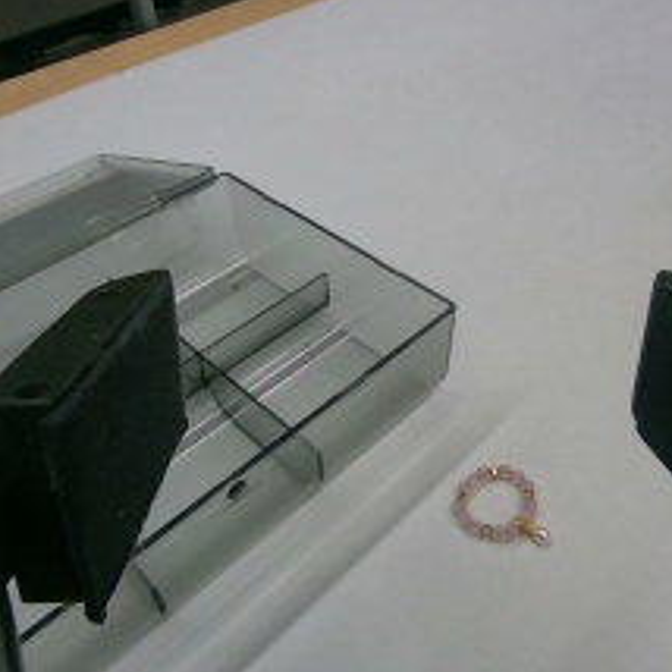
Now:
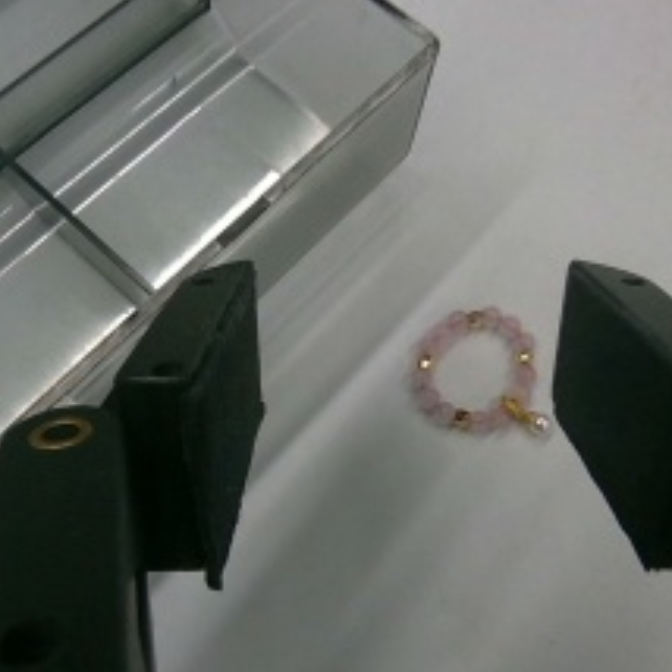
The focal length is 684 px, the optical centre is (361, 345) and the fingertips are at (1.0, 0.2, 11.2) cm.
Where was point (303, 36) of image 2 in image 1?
[381, 312]
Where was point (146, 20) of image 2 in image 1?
[287, 312]
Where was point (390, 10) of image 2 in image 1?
[428, 292]
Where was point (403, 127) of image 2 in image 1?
[439, 356]
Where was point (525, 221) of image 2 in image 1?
[527, 416]
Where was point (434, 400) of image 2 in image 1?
[469, 519]
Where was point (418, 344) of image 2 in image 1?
[457, 488]
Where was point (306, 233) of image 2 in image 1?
[378, 426]
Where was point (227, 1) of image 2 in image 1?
[340, 300]
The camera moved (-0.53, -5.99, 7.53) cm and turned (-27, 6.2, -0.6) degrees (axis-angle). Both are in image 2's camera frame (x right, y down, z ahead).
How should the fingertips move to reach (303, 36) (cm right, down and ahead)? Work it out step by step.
Same point in image 1: (381, 312)
Lens distortion: small
With the camera's turn undone = (381, 312) rotated by (27, -6.2, 0.6) degrees = (305, -47)
Parallax in y = -47 − 36 = -83 px
Pixels from centre = -47 − 345 = -392 px
Depth = (focal length × move down − pixels from centre × move ahead) / parallax = (684 × (-5.99) − (-392) × 7.53) / (-83) = (-4097.16 − (-2951.76)) / (-83) = -1145.4 / (-83) = 13.8 cm
Right of the camera = (x − centre x) × depth / focal length = (303 − 361) × 13.8 / 684 = -1.2 cm
Down from the camera = (y − centre y) × depth / focal length = (36 − 345) × 13.8 / 684 = -6.2 cm
From the fingertips = (right, down, depth) − fingertips = (-1.2, -6.2, 13.8) − (1.0, 0.2, 11.2) = (-2.2, -6.4, 2.6) cm
If I closed now, would that point be between the fingertips? no
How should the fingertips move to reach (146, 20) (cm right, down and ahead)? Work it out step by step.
Same point in image 1: (287, 312)
Lens distortion: small
With the camera's turn undone = (287, 312) rotated by (27, -6.2, 0.6) degrees = (194, -52)
Parallax in y = -52 − 20 = -72 px
Pixels from centre = -52 − 345 = -397 px
Depth = (focal length × move down − pixels from centre × move ahead) / parallax = (684 × (-5.99) − (-397) × 7.53) / (-72) = (-4097.16 − (-2989.41)) / (-72) = -1107.75 / (-72) = 15.4 cm
Right of the camera = (x − centre x) × depth / focal length = (146 − 361) × 15.4 / 684 = -4.8 cm
Down from the camera = (y − centre y) × depth / focal length = (20 − 345) × 15.4 / 684 = -7.3 cm
From the fingertips = (right, down, depth) − fingertips = (-4.8, -7.3, 15.4) − (1.0, 0.2, 11.2) = (-5.8, -7.5, 4.2) cm
If I closed now, would that point be between the fingertips? no
